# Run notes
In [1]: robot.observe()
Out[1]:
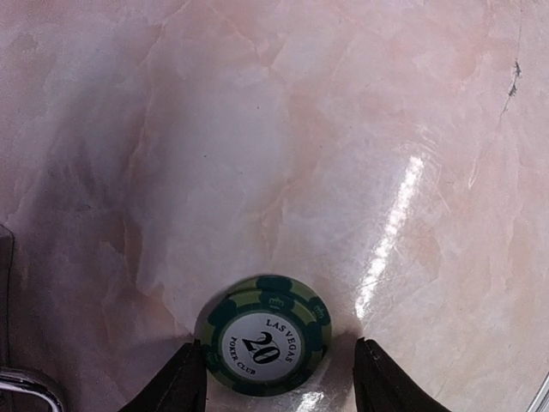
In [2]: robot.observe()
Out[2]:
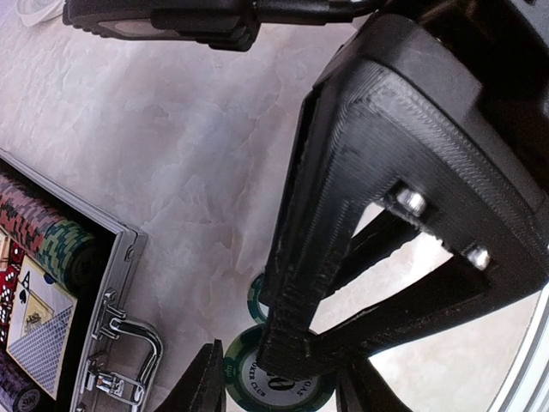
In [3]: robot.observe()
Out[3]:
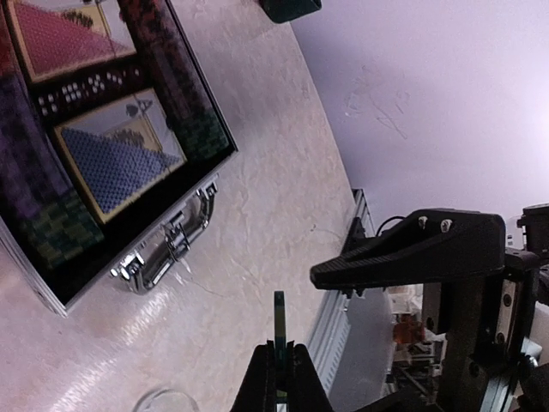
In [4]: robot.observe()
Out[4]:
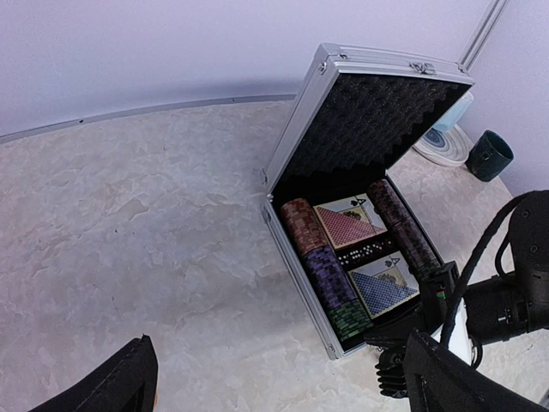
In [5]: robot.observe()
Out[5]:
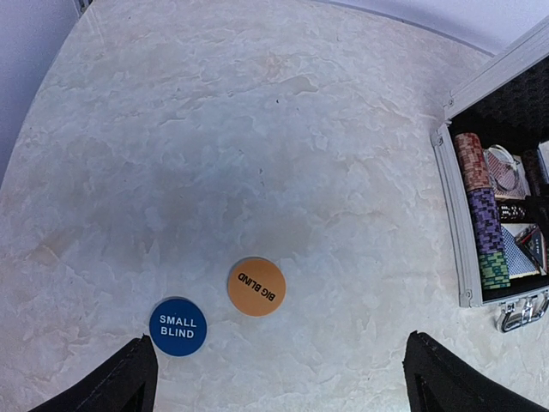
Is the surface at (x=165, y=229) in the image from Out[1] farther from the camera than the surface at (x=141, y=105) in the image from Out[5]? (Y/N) N.
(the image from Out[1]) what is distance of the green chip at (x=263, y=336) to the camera About 8.9 cm.
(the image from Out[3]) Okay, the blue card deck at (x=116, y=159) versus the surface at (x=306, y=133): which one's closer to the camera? The blue card deck at (x=116, y=159).
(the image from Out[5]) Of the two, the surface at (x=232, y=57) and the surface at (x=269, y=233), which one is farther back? The surface at (x=232, y=57).
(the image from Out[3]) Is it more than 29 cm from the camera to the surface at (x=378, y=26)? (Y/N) Y.
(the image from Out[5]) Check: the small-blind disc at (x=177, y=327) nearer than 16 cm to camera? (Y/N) N.
